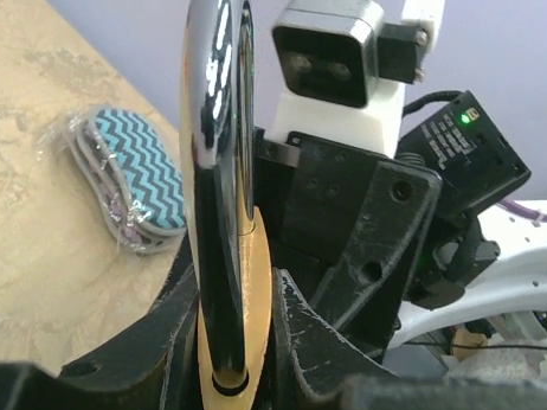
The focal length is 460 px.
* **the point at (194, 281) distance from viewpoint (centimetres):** 12.8
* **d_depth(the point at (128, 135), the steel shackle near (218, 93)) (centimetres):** 38.3
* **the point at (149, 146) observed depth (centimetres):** 47.4
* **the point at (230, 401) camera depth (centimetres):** 9.4
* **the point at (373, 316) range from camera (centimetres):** 19.0
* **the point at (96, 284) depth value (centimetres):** 40.1
